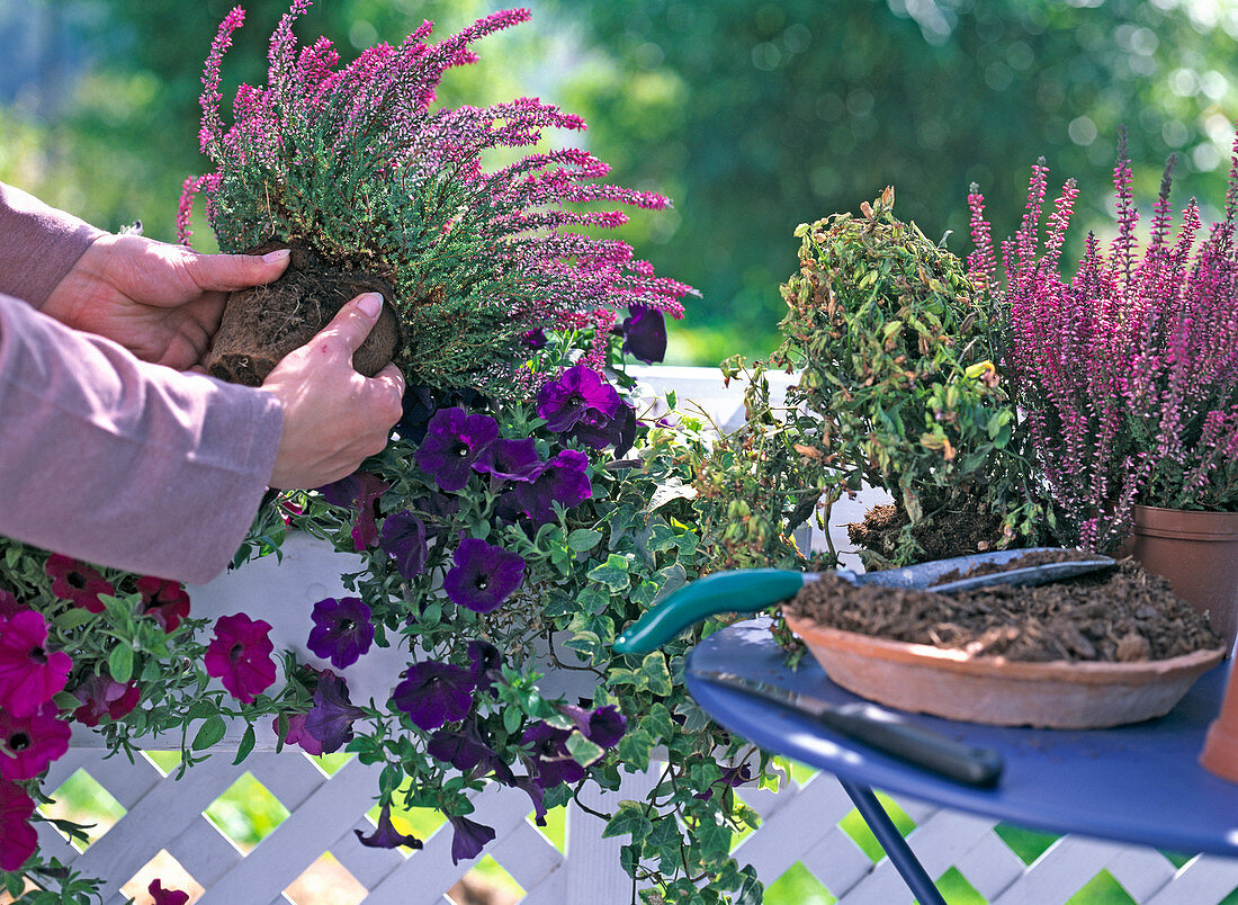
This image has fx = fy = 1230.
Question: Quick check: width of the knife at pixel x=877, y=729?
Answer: 2.1 cm

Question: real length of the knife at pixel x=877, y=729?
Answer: 17.4 cm

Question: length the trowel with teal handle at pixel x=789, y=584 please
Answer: 32.7 cm

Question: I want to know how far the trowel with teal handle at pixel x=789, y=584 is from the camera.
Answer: 81.0 cm

